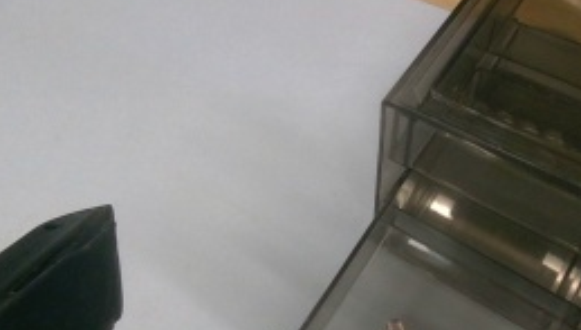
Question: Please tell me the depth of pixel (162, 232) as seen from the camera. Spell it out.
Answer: twenty-five centimetres

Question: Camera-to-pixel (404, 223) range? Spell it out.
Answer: twenty centimetres

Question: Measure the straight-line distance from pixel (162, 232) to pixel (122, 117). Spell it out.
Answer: eight centimetres

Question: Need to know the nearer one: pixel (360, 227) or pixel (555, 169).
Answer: pixel (555, 169)

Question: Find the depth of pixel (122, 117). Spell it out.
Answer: thirty centimetres

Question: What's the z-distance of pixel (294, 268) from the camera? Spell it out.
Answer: twenty-three centimetres

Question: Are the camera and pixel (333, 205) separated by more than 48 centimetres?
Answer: no

